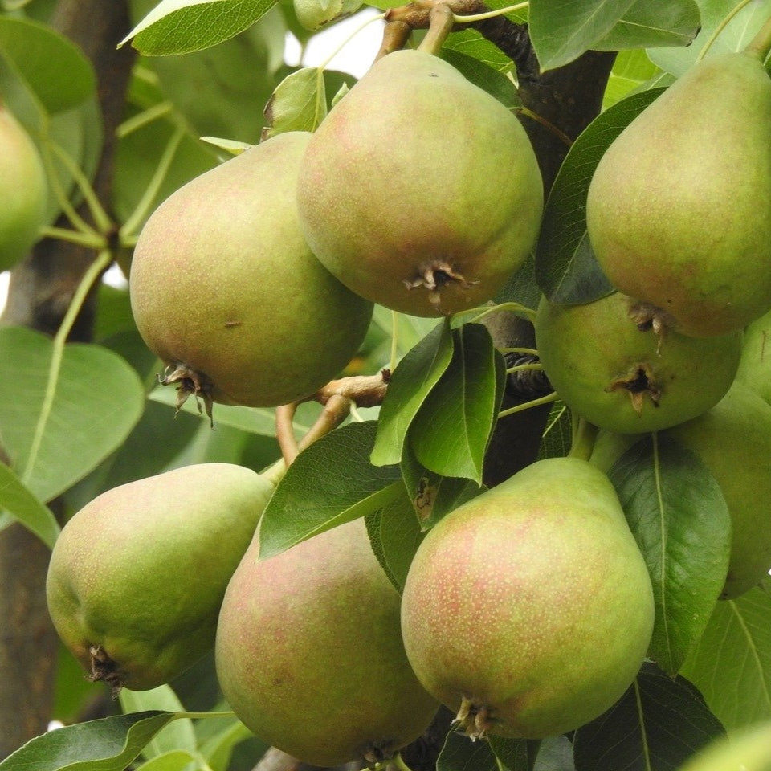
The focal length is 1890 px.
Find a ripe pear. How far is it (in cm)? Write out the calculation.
Pixel: (242, 286)
Opposite edges: (211, 170), (274, 404)
Span in pixels = sqrt((274 - 211)^2 + (404 - 170)^2) = 242 px
Real span ≈ 6.9 cm
Depth = focal length * real span / span in pixels = 1890 * 6.9 / 242 = 53.9 cm
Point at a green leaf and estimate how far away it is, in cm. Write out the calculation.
Pixel: (675, 539)
Opposite edges: (659, 434), (679, 669)
Span in pixels = sqrt((679 - 659)^2 + (669 - 434)^2) = 236 px
Real span ≈ 6.6 cm
Depth = focal length * real span / span in pixels = 1890 * 6.6 / 236 = 52.9 cm
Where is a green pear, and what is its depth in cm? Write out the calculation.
Pixel: (529, 605)
Opposite edges: (479, 735), (582, 460)
Span in pixels = sqrt((582 - 479)^2 + (735 - 460)^2) = 294 px
Real span ≈ 7.5 cm
Depth = focal length * real span / span in pixels = 1890 * 7.5 / 294 = 48.2 cm
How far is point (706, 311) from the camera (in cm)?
49.5
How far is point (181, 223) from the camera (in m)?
0.54
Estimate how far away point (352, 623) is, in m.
0.56
